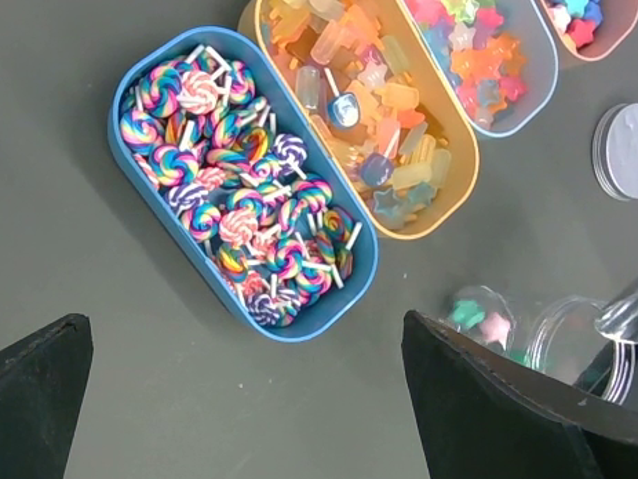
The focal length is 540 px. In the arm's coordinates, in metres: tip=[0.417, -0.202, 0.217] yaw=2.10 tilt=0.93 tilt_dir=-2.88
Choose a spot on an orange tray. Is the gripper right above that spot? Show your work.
Orange tray: at (365, 84)
Going straight down, the gripper lands at: (142, 292)
Offset right in the picture ≈ 0.149 m
Offset up in the picture ≈ 0.139 m
Picture right, in the arm's axes = (cos(yaw), sin(yaw)) = (cos(2.10), sin(2.10)) = (-0.505, 0.863)
Picture up, in the arm's axes = (-sin(yaw), cos(yaw)) = (-0.863, -0.505)
Move = offset right × picture right + offset up × picture up = 0.149 × (-0.505, 0.863) + 0.139 × (-0.863, -0.505) = (-0.195, 0.058) m
New position = tip + move = (0.417, -0.202) + (-0.195, 0.058) = (0.222, -0.144) m
Length of the move = √((-0.195)² + 0.058²) = 0.203 m
Lined up (within 0.02 m)? 0.203 ≥ 0.02, so no
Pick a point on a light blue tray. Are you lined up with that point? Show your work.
Light blue tray: at (469, 22)
Going straight down, the gripper lands at: (142, 292)
Offset right in the picture ≈ 0.237 m
Offset up in the picture ≈ 0.196 m
Picture right, in the arm's axes = (cos(yaw), sin(yaw)) = (cos(2.10), sin(2.10)) = (-0.505, 0.863)
Picture up, in the arm's axes = (-sin(yaw), cos(yaw)) = (-0.863, -0.505)
Move = offset right × picture right + offset up × picture up = 0.237 × (-0.505, 0.863) + 0.196 × (-0.863, -0.505) = (-0.289, 0.106) m
New position = tip + move = (0.417, -0.202) + (-0.289, 0.106) = (0.128, -0.096) m
Length of the move = √((-0.289)² + 0.106²) = 0.308 m
Lined up (within 0.02 m)? 0.308 ≥ 0.02, so no
